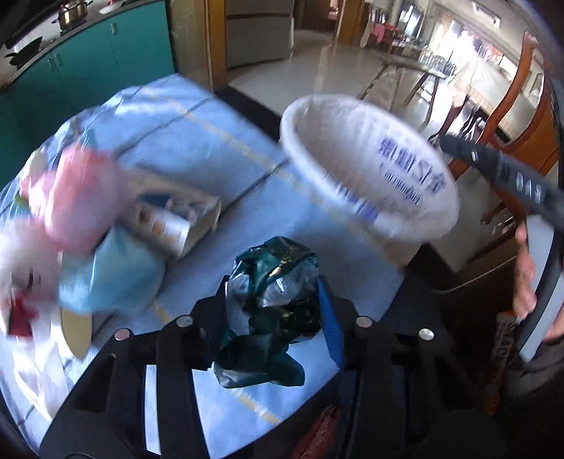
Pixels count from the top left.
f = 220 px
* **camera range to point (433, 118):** 1.401 metres
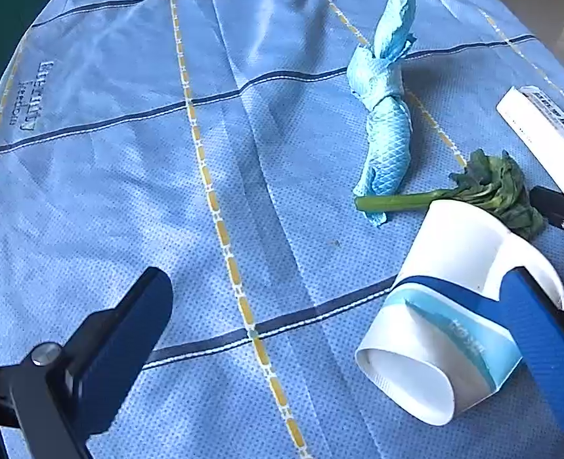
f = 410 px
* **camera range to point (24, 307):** 0.184 metres
